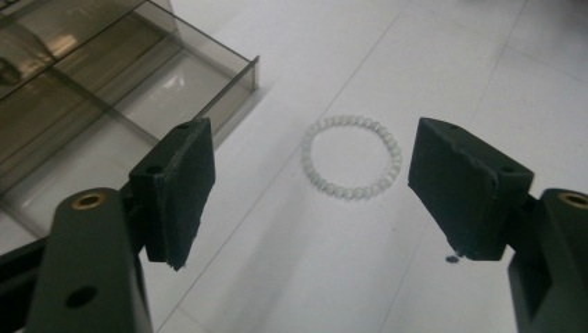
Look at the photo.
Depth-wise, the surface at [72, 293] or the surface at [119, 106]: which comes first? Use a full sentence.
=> Between the surface at [119, 106] and the surface at [72, 293], the nearer to the camera turns out to be the surface at [72, 293].
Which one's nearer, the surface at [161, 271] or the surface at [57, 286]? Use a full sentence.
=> Between the surface at [161, 271] and the surface at [57, 286], the one closer to the camera is the surface at [57, 286].
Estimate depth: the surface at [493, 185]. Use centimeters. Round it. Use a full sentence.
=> Measured from the camera, the surface at [493, 185] is 8 centimetres away.
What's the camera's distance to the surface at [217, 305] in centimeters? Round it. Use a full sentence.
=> The surface at [217, 305] is at a depth of 15 centimetres.
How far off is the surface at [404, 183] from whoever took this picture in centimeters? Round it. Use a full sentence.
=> The depth at the surface at [404, 183] is 19 centimetres.
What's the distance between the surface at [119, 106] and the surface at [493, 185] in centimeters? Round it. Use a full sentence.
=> The Euclidean distance from the surface at [119, 106] to the surface at [493, 185] measures 21 centimetres.
